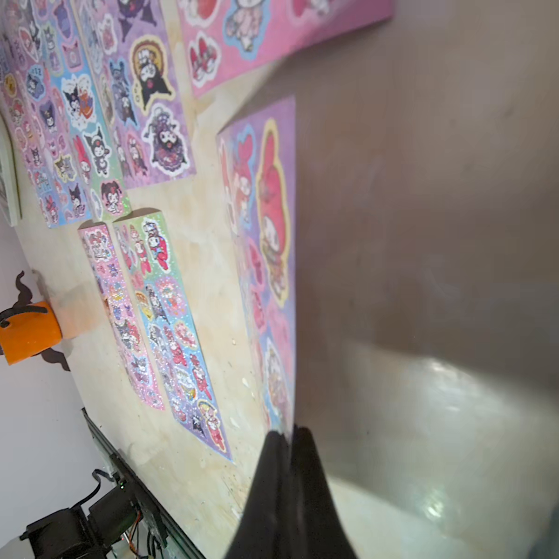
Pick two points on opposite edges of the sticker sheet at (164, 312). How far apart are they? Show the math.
Actual size ≈ 16.8 cm
Edges: (137, 217), (201, 440)
Apparent size = √((201 − 137)² + (440 − 217)²) = 232 px
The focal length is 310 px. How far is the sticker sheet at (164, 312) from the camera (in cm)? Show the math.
Distance = focal length × actual size / apparent size = 310 × 16.8 / 232 = 22.4 cm
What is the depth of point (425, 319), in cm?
9.0
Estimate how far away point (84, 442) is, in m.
0.761
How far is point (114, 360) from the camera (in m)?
0.379
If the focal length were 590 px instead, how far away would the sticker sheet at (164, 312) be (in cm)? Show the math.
Distance = focal length × actual size / apparent size = 590 × 16.8 / 232 = 42.7 cm
